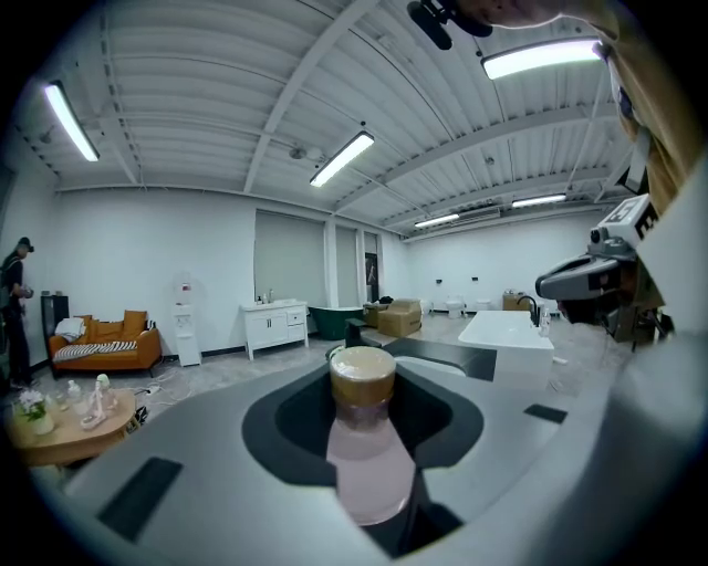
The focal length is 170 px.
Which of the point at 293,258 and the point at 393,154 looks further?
the point at 293,258

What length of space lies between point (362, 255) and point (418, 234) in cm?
223.9

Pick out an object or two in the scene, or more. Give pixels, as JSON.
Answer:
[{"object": "bottle", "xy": [364, 443]}]

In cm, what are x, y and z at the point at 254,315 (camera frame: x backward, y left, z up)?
(-219.4, 149.5, -49.5)

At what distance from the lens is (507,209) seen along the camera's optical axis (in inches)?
131.25

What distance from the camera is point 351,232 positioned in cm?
427.2

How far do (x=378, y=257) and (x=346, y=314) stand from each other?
2.404m

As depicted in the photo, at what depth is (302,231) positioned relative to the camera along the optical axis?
336.8 centimetres

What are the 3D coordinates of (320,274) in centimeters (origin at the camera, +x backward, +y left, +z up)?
(-364.2, 82.6, 15.6)

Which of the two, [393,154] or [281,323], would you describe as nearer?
[393,154]

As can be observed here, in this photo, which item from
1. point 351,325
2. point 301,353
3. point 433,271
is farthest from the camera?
point 433,271

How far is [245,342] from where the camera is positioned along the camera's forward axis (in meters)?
2.426

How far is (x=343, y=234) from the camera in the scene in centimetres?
409.7

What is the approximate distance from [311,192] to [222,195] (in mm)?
1617

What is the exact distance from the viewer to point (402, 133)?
1.631 m

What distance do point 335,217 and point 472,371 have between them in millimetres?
3965

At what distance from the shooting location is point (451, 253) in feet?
15.169

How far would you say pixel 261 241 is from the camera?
2790mm
